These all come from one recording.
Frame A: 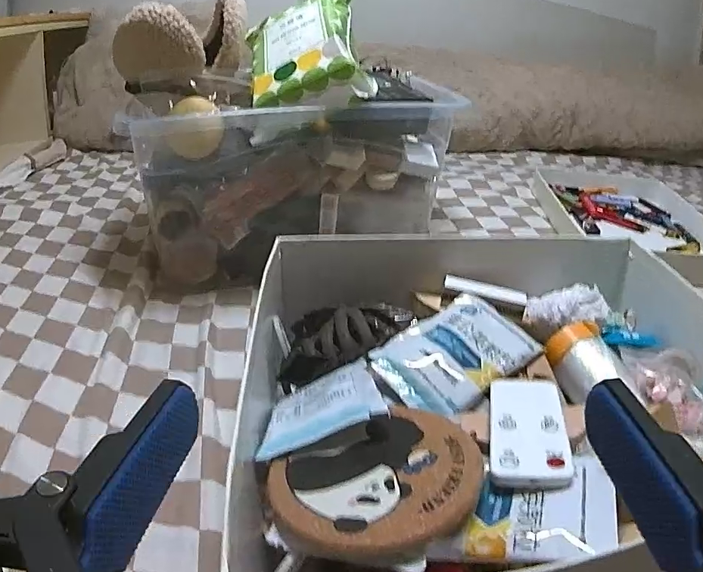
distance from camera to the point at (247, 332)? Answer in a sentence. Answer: As far as I can tell, the point at (247, 332) is 43.3 cm from the camera.
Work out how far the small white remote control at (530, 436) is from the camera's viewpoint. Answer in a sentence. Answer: The distance from the camera to the small white remote control at (530, 436) is 20.4 cm.
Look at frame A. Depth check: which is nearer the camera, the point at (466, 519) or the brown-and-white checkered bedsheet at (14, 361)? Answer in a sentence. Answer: Looking at the point at (466, 519) and the brown-and-white checkered bedsheet at (14, 361), what sits nearer the lens is the point at (466, 519).
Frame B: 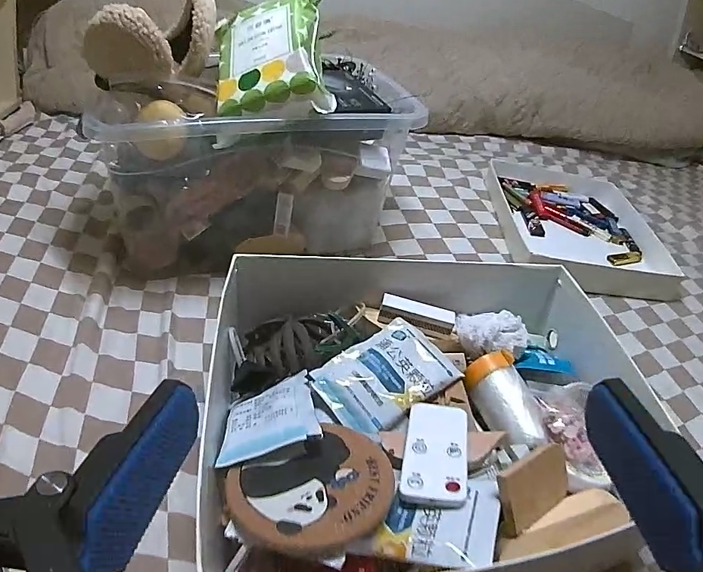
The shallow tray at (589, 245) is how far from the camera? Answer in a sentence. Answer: In camera coordinates, the shallow tray at (589, 245) has a depth of 68.0 cm.
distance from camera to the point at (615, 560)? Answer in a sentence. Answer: The distance from the camera to the point at (615, 560) is 25.6 cm.
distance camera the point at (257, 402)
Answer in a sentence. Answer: From where the picture was taken, the point at (257, 402) is about 31.2 cm away.
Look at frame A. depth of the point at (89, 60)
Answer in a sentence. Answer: The point at (89, 60) is at a depth of 82.3 cm.
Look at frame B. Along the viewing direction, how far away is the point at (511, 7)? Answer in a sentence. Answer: Looking through the camera, the point at (511, 7) is about 112.1 cm away.
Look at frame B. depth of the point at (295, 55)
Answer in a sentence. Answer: The estimated depth of the point at (295, 55) from the camera is 39.9 cm.
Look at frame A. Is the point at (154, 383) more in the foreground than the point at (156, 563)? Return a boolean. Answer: False
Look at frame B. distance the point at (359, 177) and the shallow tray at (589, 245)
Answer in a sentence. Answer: The point at (359, 177) and the shallow tray at (589, 245) sit about 40.7 cm from each other.
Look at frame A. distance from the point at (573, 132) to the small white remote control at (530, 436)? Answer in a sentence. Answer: The Euclidean distance from the point at (573, 132) to the small white remote control at (530, 436) measures 93.5 cm.
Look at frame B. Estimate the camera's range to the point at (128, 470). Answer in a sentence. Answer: The picture puts the point at (128, 470) at a depth of 8.0 cm.
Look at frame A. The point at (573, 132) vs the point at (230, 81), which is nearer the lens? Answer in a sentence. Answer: Between the point at (573, 132) and the point at (230, 81), the lens is nearest to the point at (230, 81).
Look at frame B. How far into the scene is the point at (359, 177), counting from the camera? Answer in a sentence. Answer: Relative to the camera, the point at (359, 177) sits at a depth of 53.6 cm.
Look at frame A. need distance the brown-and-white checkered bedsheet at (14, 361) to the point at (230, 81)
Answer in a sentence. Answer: In the real scene, the brown-and-white checkered bedsheet at (14, 361) and the point at (230, 81) are separated by 33.2 cm, point to point.
